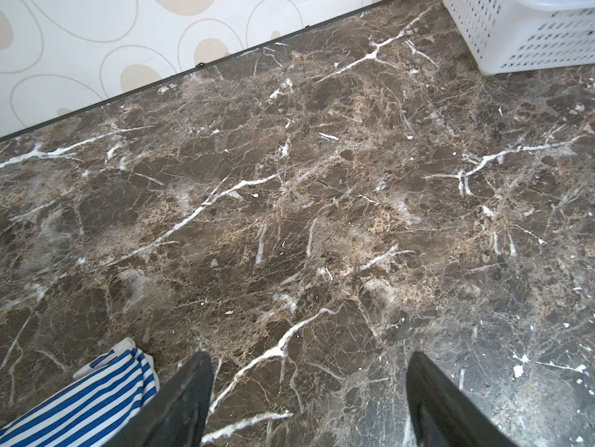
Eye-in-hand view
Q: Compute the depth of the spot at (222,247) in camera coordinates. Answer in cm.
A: 26.8
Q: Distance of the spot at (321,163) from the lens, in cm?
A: 30.3
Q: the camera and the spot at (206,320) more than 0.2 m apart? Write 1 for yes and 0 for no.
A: 1
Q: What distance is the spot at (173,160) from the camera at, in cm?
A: 31.3
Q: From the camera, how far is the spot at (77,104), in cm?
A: 37.2
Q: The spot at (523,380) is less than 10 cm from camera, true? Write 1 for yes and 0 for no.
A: 0
